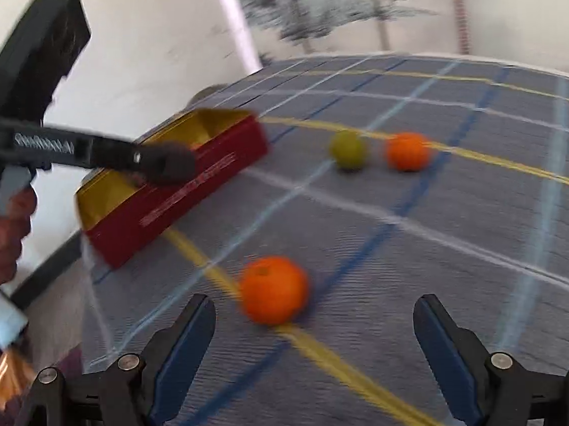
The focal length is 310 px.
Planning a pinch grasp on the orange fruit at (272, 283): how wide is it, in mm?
about 38 mm

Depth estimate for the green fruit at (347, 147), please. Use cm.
about 26.2 cm

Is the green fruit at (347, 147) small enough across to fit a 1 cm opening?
no

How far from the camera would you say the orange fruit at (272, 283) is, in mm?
about 166 mm

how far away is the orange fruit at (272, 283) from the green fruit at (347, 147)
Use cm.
about 14.6 cm

